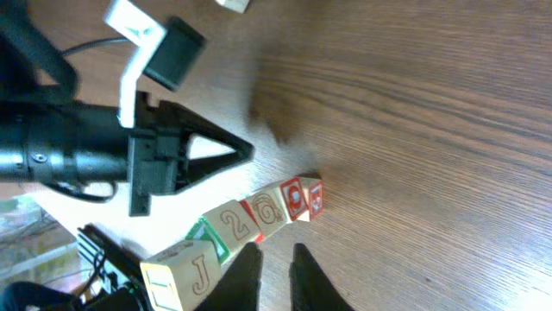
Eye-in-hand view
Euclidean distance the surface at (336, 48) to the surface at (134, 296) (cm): 43.3
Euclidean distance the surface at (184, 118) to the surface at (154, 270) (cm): 11.3
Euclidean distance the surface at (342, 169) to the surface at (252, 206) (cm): 9.3
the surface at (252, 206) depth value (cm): 18.7
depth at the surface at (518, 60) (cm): 16.8
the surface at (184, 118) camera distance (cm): 21.7
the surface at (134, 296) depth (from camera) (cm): 41.0
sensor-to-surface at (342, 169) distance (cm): 24.0
